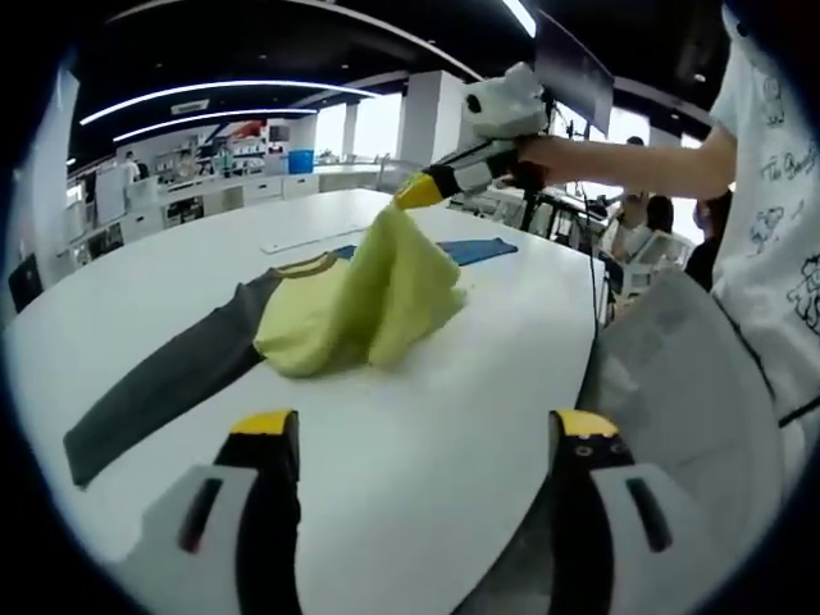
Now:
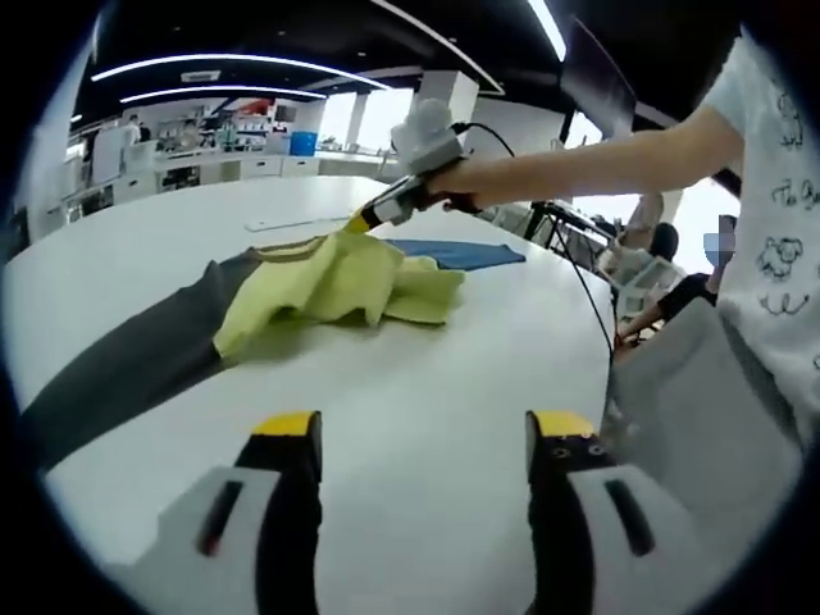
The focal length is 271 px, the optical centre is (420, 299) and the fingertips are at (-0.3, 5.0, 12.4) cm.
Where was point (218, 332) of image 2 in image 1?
[250, 346]
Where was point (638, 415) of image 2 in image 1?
[620, 388]
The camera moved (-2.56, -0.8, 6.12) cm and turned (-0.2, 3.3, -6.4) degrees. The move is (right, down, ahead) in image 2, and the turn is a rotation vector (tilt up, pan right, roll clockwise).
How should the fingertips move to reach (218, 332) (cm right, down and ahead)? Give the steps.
Match in image 1: (250, 346)
Lens distortion: too large to triangulate
Depth ≈ 19.1 cm
Right of the camera ≈ -18.1 cm
Down from the camera ≈ 3.0 cm
From the fingertips = (right, down, depth) − fingertips = (-18.1, 3.0, 19.1) − (-0.3, 5.0, 12.4) = (-17.8, -2.0, 6.7) cm
Between the fingers? no
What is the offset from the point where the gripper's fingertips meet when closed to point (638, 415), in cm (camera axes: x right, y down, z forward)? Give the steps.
Match in image 1: (620, 388)
Lens distortion: too large to triangulate
Depth ≈ 19.7 cm
Right of the camera ≈ 23.1 cm
Down from the camera ≈ 12.4 cm
From the fingertips = (right, down, depth) − fingertips = (23.1, 12.4, 19.7) − (-0.3, 5.0, 12.4) = (23.4, 7.4, 7.3) cm
Between the fingers? no
